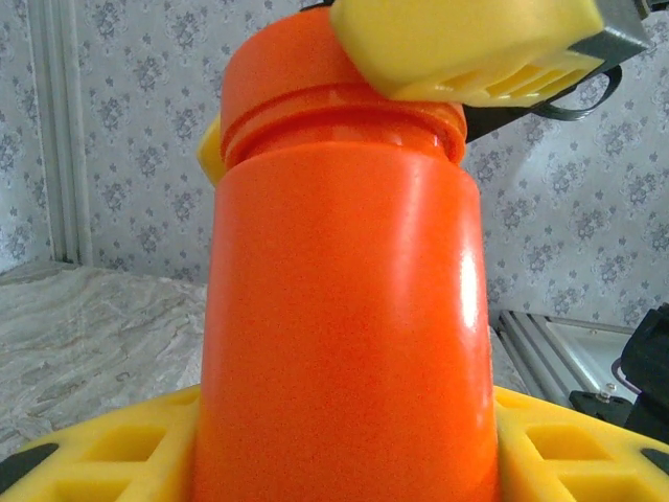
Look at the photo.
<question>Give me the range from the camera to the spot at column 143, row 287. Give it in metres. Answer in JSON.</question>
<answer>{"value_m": 0.587}</answer>
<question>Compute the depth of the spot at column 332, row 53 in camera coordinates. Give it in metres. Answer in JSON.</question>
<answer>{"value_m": 0.063}</answer>
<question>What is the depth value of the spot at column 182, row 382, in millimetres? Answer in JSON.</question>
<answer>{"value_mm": 409}</answer>
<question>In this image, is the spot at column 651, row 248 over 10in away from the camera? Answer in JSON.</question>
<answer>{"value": true}</answer>
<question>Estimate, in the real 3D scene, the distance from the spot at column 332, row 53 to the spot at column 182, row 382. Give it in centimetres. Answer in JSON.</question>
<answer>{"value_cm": 41.3}</answer>
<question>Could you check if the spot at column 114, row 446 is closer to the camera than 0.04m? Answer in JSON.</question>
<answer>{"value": false}</answer>
